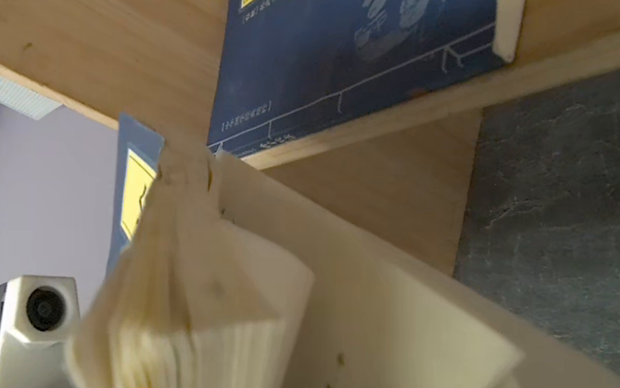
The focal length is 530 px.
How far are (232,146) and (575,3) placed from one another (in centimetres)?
16.6

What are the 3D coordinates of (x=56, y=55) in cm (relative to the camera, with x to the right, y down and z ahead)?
(-13.5, -6.9, 26.5)

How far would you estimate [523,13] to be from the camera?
181 mm

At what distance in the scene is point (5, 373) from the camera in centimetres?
20.5

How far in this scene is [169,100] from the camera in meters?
0.304

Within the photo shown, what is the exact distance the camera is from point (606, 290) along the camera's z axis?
35.4cm

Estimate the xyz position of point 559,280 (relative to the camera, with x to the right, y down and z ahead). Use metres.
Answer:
(0.150, 0.053, 0.377)

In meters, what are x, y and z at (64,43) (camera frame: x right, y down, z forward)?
(-0.131, -0.075, 0.269)

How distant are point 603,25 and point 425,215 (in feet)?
0.896

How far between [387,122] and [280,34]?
0.087 m

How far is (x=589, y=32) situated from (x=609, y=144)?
25.3cm

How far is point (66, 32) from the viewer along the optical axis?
0.270 metres

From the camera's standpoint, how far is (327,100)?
0.232 metres

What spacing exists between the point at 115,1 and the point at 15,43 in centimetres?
6.2

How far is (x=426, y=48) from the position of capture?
7.63 inches

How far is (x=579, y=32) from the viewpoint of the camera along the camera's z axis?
16.4 cm

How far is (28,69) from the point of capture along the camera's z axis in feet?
0.837
